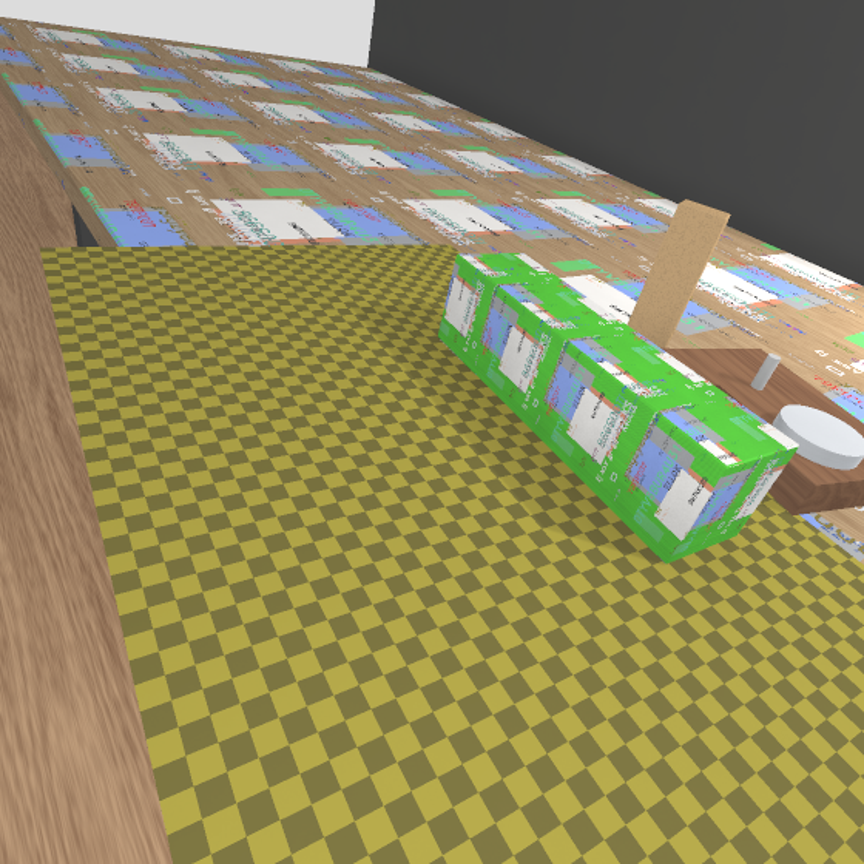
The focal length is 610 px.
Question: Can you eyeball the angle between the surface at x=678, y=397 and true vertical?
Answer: approximately 90°

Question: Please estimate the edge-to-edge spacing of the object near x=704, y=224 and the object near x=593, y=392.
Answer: approximately 7.2 cm

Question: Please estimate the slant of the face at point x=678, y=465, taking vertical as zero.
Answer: approximately 0°

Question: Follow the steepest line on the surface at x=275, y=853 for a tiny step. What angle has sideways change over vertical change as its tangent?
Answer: approximately 90°

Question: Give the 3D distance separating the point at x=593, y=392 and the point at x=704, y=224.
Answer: approximately 16.0 cm

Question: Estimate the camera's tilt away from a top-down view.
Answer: approximately 55°

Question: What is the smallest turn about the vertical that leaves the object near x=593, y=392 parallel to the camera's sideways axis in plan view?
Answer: approximately 60°

